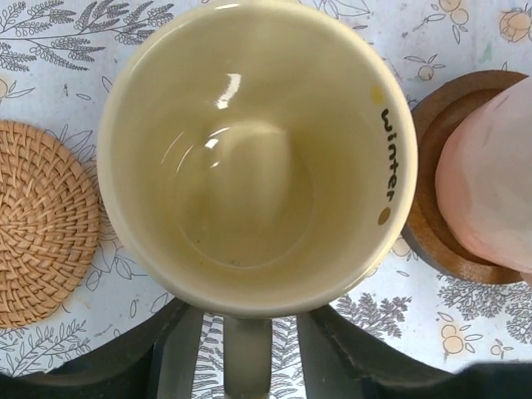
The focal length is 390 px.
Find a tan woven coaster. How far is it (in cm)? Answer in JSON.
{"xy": [18, 206], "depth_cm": 18.5}
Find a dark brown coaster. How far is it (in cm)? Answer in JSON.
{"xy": [441, 112], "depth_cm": 19.5}
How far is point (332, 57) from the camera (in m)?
0.102
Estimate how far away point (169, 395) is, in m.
0.098
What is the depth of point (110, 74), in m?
0.194
